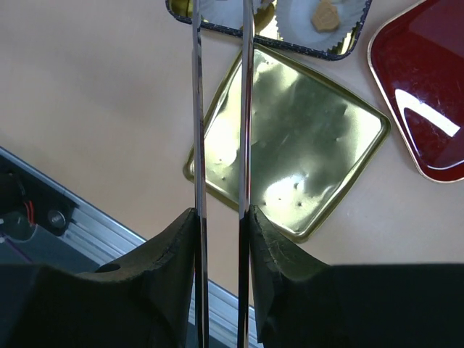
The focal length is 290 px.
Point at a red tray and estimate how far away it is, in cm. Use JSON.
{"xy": [416, 50], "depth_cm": 26.3}
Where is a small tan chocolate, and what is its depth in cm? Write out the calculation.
Pixel: (326, 19)
Endpoints: (311, 20), (337, 13)
Span in pixels = √((337 − 311)² + (20 − 13)²) = 27 px
Physical span ≈ 2.3 cm
Depth = focal length × physical span ÷ span in pixels = 290 × 2.3 ÷ 27 = 24.7 cm
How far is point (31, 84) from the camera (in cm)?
36.9
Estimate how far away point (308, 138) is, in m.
0.313
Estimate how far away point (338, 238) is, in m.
0.344
